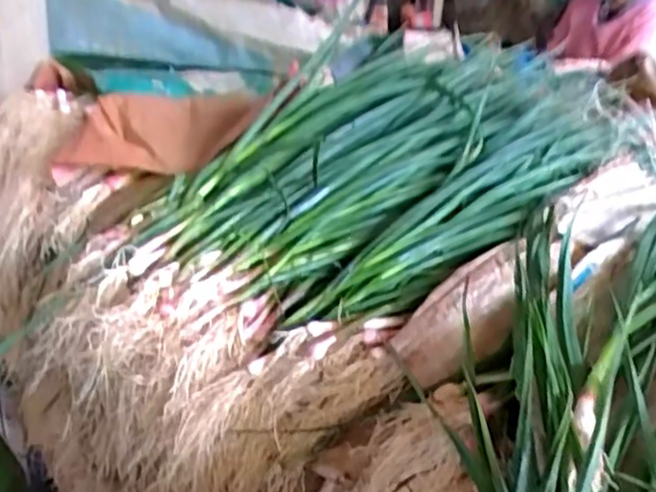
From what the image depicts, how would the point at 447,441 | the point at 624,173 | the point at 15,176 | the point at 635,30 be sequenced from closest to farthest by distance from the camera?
1. the point at 447,441
2. the point at 624,173
3. the point at 15,176
4. the point at 635,30

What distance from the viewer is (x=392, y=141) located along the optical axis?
2.204 feet

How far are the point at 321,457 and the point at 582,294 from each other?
236 mm

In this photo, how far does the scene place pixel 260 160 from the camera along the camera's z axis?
2.251 ft

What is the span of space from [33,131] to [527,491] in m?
0.778

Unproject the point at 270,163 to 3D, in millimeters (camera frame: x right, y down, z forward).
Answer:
(-57, -82, 680)

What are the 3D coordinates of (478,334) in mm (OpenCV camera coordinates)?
(120, 70, 545)

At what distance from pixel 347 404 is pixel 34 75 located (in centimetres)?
80.6

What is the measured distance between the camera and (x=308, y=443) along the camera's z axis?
1.731ft

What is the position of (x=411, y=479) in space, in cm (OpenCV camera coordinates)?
(5.1, 14.1, 41.4)

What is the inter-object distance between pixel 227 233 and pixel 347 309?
14.7 centimetres

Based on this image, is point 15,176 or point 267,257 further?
point 15,176

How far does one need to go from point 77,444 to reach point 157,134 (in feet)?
1.294

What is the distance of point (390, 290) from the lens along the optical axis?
57.3 centimetres

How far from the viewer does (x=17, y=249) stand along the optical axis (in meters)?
0.807

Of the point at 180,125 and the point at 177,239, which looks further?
the point at 180,125

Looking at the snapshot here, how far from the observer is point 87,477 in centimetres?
82.8

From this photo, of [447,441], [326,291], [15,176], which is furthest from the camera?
[15,176]

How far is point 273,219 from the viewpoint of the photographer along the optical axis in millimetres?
639

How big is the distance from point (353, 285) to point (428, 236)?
0.267 feet

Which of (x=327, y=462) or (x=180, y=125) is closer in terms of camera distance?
(x=327, y=462)

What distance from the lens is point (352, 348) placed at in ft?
1.722

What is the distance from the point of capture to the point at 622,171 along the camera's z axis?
703 mm
